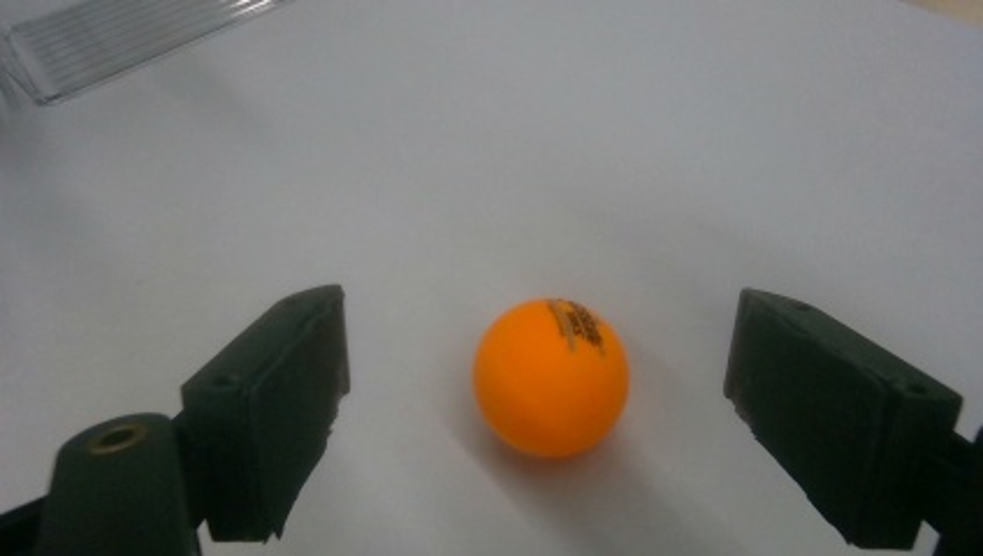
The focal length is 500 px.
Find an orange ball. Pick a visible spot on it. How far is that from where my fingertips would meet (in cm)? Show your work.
Where the fingertips would meet: at (530, 316), depth ≈ 11.2 cm
Orange ball: at (550, 362), depth ≈ 11.5 cm
Ahead = object depth − fingertip depth = 11.5 − 11.2 = 0.3 cm
Right of the fingertips ≈ 0.5 cm
Down from the fingertips ≈ 1.1 cm
Total distance = √(ahead² + right² + down²) = √(0.3² + 0.5² + 1.1²) = 1.2 cm
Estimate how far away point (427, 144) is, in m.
0.22
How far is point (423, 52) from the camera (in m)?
0.26
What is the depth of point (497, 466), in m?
0.14
